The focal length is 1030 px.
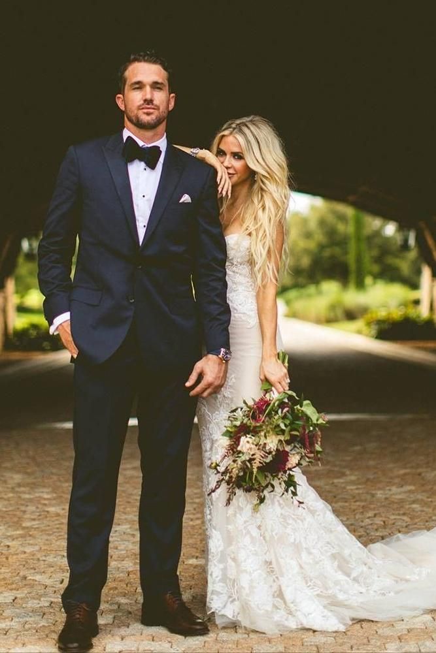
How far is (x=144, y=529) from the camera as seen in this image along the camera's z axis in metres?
4.39

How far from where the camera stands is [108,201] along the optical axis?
412 cm

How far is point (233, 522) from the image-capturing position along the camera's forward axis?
14.7ft

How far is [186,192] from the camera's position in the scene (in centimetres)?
420

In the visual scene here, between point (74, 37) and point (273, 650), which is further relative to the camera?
point (74, 37)

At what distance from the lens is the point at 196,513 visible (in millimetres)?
6840

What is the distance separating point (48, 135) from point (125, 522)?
13.5m

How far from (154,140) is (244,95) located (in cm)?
1339

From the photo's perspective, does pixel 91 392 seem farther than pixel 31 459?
No

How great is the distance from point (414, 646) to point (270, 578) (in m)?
0.68

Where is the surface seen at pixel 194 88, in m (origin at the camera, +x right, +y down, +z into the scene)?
(-0.39, -3.91, 16.94)

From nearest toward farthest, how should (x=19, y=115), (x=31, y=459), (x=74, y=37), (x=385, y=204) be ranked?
(x=31, y=459) → (x=74, y=37) → (x=19, y=115) → (x=385, y=204)

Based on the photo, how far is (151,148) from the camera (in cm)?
416

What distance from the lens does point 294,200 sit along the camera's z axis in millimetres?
4641

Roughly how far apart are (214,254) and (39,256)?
2.36 feet

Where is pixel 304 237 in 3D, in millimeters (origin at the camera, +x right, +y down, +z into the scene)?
(5447, -5633, 65188)

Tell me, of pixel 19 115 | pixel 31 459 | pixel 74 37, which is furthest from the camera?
pixel 19 115

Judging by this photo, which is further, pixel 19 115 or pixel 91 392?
pixel 19 115

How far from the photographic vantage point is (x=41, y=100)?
16656mm

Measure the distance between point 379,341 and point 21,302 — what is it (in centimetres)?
1994

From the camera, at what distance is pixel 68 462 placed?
903 centimetres

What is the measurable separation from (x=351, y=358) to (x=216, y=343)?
815 inches

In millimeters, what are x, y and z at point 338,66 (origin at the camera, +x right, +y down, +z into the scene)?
(1794, -3884, 15398)
